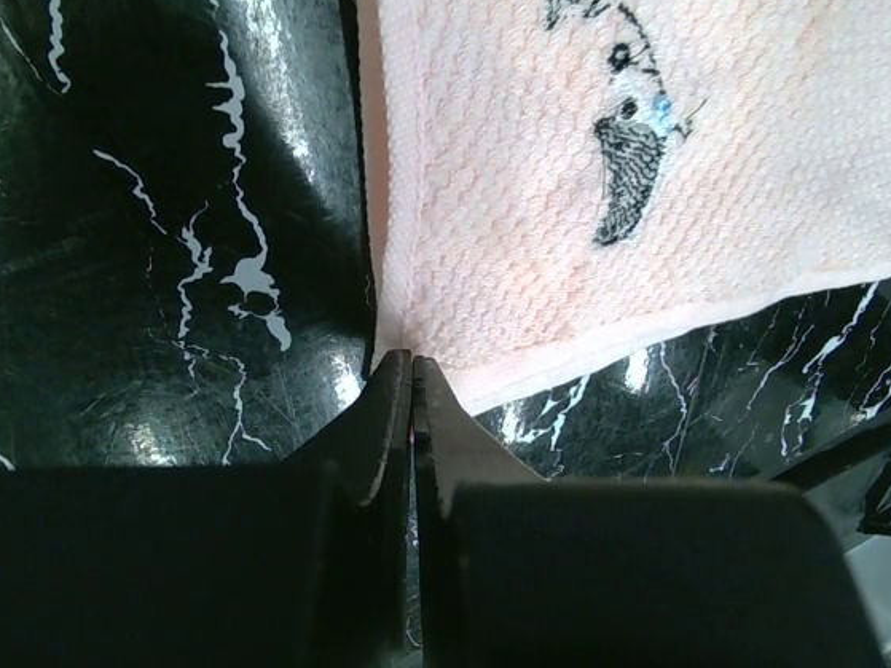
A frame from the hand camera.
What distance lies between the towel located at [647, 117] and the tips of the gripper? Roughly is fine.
3 in
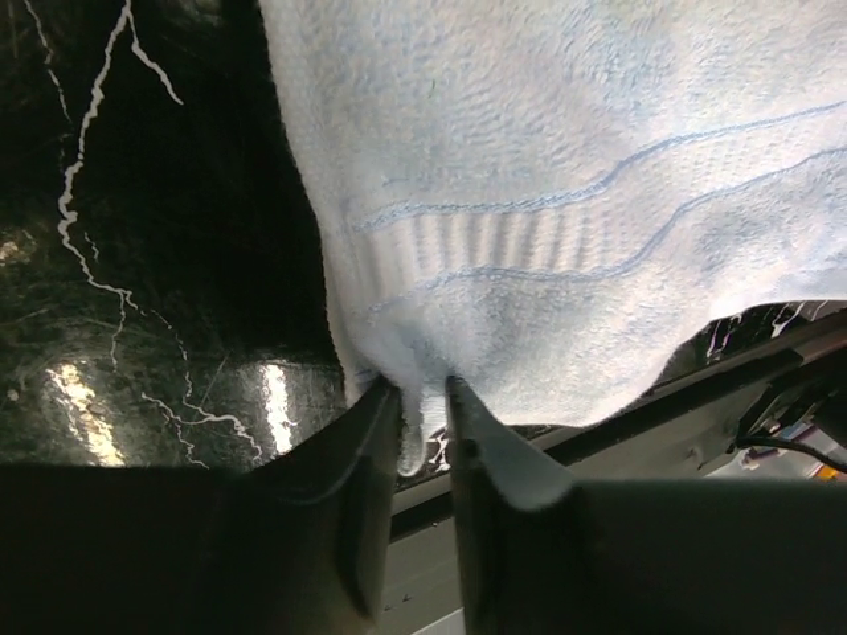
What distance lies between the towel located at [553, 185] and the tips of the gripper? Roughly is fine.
3 in
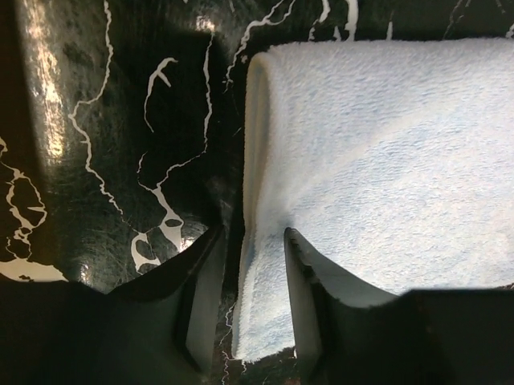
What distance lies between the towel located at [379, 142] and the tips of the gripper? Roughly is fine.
3 in
